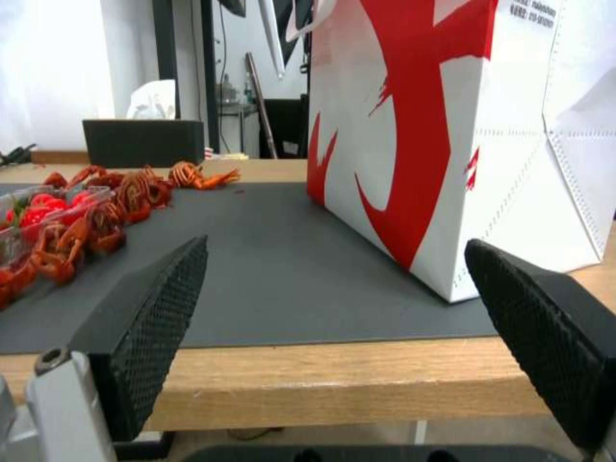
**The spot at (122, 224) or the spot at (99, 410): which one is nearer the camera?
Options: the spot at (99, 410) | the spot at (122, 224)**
the spot at (99, 410)

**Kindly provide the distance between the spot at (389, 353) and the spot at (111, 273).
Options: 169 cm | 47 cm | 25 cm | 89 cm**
25 cm

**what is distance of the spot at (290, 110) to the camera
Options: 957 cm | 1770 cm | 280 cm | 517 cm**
280 cm

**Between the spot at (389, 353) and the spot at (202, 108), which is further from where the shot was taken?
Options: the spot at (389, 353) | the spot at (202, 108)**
the spot at (202, 108)

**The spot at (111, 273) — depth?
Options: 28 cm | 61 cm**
28 cm

